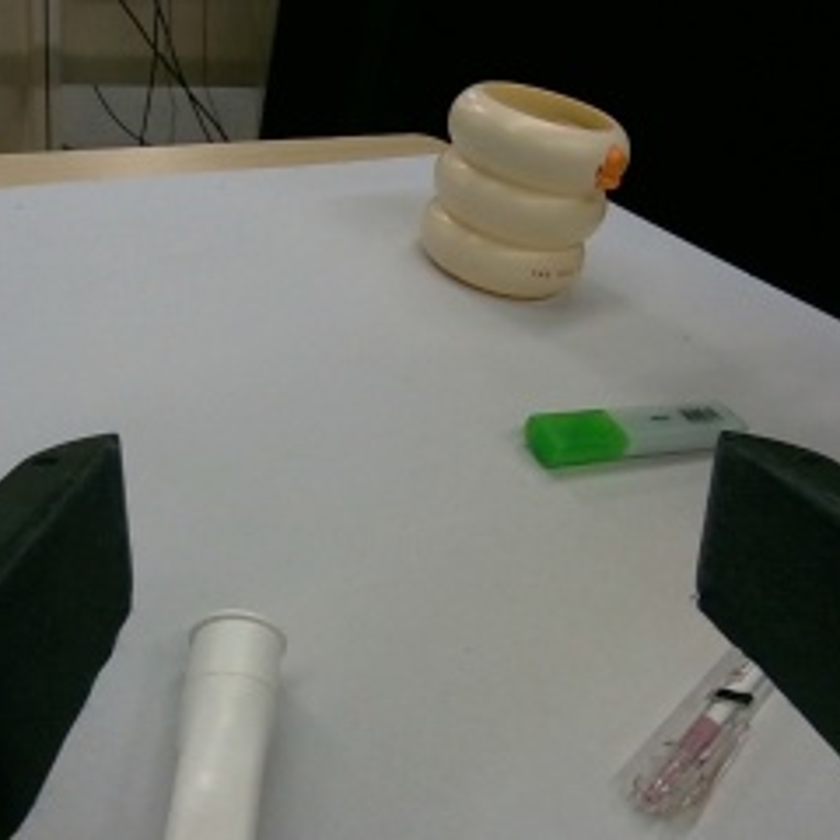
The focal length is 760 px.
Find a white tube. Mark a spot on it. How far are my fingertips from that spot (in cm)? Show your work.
Where the fingertips would meet: pixel (421, 470), depth ≈ 11.4 cm
White tube: pixel (229, 687), depth ≈ 18.5 cm
Forward = object depth - fingertip depth = 18.5 - 11.4 = 7.1 cm
Right of the fingertips ≈ -4.1 cm
Down from the fingertips ≈ 5.8 cm
Distance = √(forward² + right² + down²) = √(7.1² + (-4.1)² + 5.8²) = 10.0 cm
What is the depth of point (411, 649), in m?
0.234
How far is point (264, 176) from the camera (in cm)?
52.1
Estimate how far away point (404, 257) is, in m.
0.464
